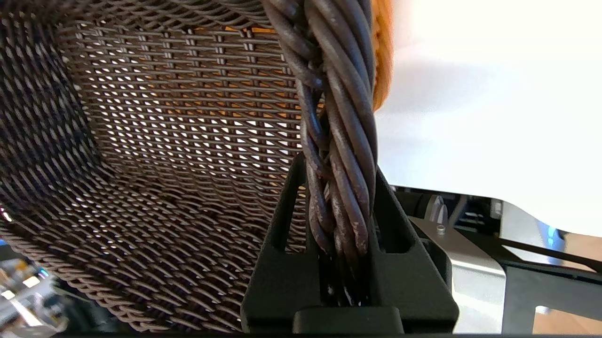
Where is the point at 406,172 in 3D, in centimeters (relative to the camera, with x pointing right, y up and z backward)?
(11.7, -0.2, -34.1)

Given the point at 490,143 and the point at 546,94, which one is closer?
the point at 546,94

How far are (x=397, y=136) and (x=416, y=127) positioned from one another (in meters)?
0.023

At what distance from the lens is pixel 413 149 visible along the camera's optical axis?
0.327m

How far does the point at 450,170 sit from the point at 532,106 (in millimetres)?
90

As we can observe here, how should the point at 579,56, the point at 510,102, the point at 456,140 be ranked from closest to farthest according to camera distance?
the point at 579,56 < the point at 510,102 < the point at 456,140

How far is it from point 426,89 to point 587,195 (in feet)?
0.543

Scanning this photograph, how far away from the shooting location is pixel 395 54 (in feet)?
0.988

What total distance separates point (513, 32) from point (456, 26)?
44 millimetres

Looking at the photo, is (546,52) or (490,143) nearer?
(546,52)

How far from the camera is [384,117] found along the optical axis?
0.332 metres

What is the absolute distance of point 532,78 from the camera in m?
0.252

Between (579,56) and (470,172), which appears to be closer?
(579,56)

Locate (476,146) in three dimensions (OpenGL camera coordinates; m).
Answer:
(0.170, 0.024, -0.293)

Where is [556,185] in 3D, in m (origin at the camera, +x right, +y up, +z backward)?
(0.229, -0.013, -0.271)

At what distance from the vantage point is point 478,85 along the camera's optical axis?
0.274 metres

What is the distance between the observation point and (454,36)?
0.270 metres

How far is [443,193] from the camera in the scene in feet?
1.072

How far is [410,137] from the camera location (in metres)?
0.325

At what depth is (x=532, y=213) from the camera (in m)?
0.289

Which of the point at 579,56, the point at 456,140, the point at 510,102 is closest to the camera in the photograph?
the point at 579,56

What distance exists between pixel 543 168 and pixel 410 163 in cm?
11.6

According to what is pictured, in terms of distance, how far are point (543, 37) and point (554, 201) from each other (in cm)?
14.4
